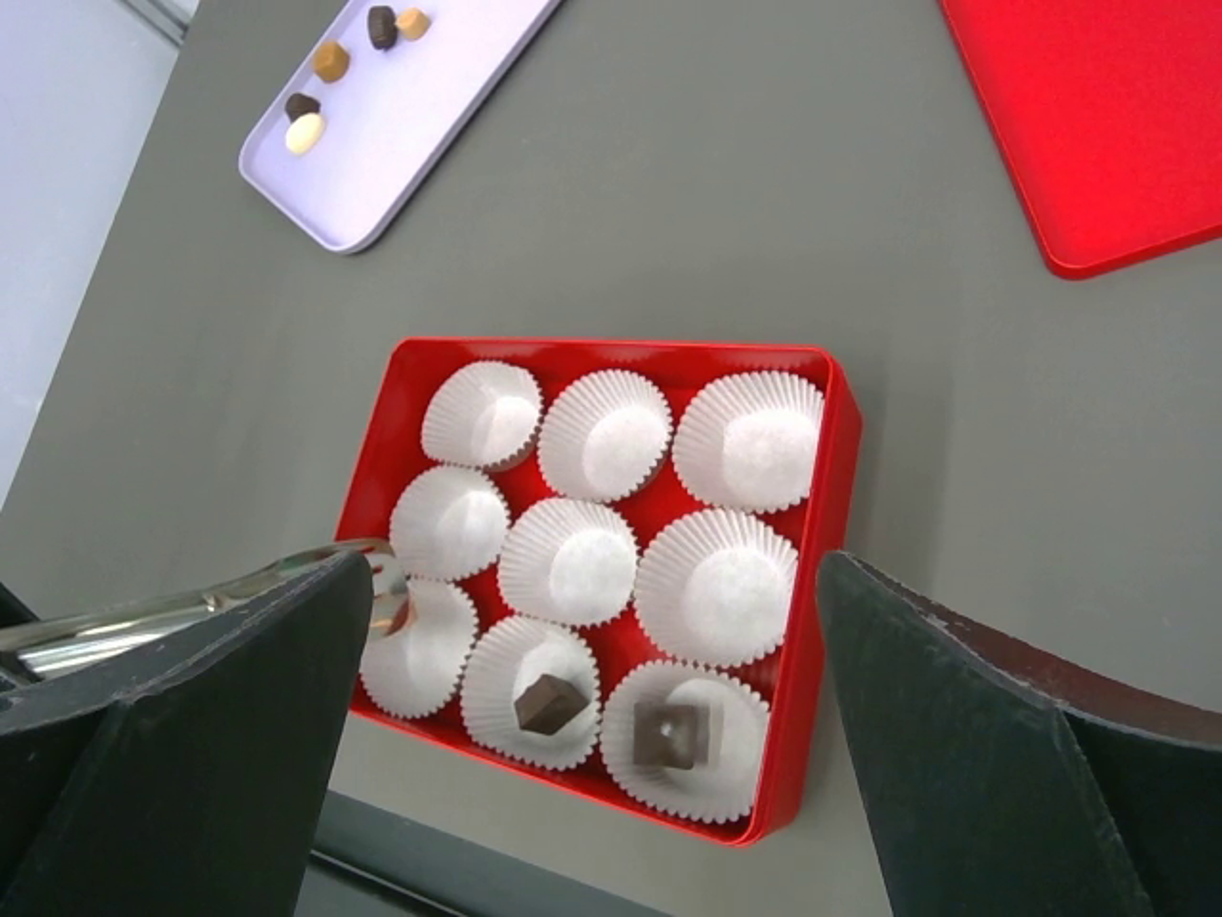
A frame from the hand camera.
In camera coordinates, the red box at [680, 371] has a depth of 37.2 cm.
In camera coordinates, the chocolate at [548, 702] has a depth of 35.2 cm.
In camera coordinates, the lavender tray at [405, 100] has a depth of 58.3 cm.
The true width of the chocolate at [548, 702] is 3.0 cm.
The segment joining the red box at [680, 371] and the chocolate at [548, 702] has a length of 17.2 cm.
